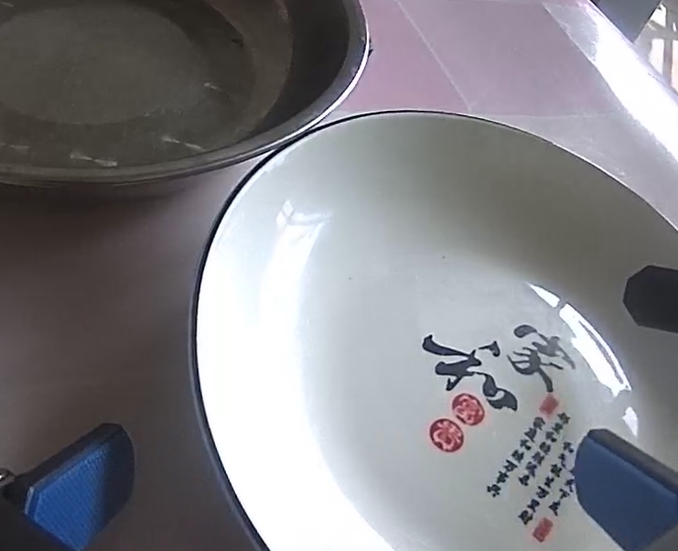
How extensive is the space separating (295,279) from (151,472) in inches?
2.57

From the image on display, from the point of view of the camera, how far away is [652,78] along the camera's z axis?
36.9cm

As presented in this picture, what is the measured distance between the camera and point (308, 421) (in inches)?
6.71

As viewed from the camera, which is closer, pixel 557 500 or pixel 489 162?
pixel 557 500

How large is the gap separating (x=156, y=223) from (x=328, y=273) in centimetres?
5.6

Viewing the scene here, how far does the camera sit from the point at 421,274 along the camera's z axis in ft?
0.69

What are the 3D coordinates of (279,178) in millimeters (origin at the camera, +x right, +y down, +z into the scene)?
(-17, -27, 188)

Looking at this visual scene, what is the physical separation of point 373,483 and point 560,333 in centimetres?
8.7

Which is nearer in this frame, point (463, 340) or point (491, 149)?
point (463, 340)

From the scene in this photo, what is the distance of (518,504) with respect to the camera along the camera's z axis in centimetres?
17.5

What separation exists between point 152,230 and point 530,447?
129mm

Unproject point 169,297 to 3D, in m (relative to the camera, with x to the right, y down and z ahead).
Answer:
(-0.048, 0.006, 0.190)

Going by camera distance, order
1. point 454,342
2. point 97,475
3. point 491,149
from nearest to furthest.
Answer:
point 97,475
point 454,342
point 491,149

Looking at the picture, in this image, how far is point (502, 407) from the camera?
19.3 centimetres

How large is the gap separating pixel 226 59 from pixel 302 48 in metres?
0.03

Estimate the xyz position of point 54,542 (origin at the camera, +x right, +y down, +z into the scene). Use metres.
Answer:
(-0.035, 0.033, 0.075)

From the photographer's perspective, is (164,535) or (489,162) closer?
(164,535)

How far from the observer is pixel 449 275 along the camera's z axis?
0.706 feet

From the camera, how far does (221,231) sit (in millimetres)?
165

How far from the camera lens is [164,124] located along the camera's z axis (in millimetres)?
227

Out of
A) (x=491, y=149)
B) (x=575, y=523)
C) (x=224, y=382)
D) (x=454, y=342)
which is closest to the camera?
(x=224, y=382)

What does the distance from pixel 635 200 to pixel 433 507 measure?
0.433ft

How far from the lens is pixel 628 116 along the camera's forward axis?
12.97 inches
